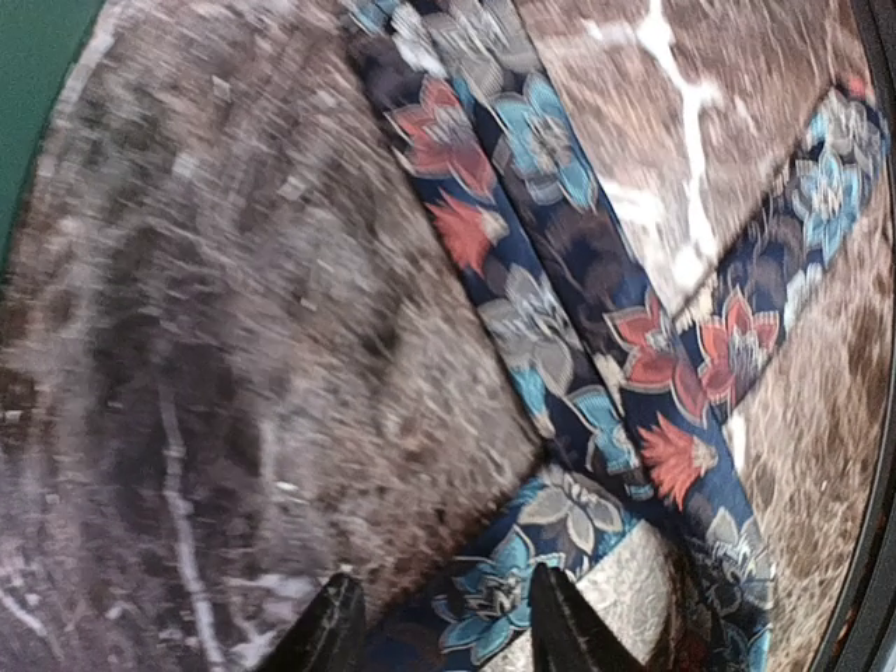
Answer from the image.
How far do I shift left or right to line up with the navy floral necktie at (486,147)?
1.1 cm right
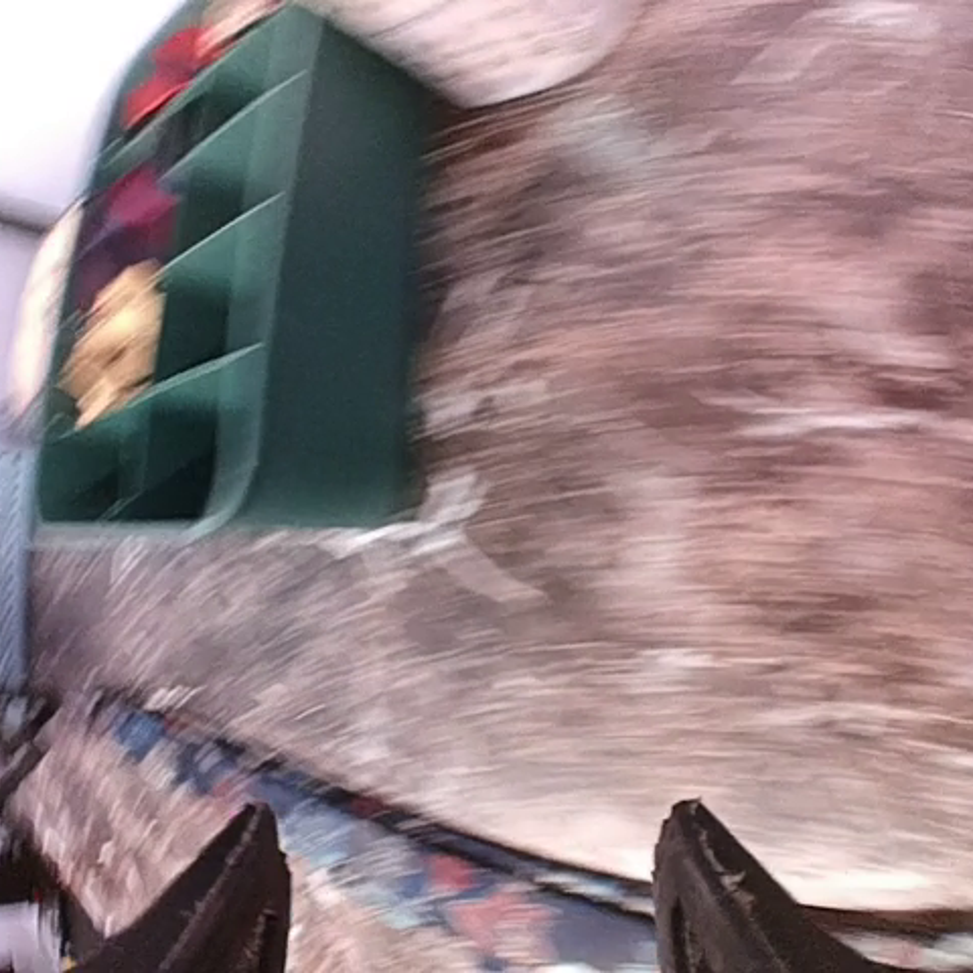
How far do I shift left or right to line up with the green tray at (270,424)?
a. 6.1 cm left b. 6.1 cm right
a
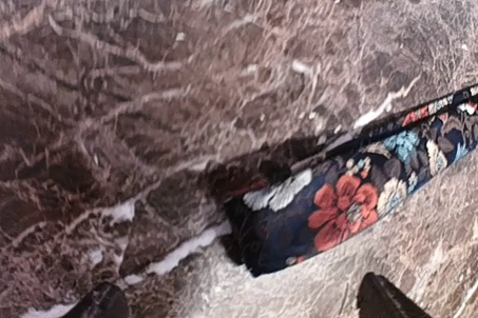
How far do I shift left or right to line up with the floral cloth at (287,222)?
1.5 cm right
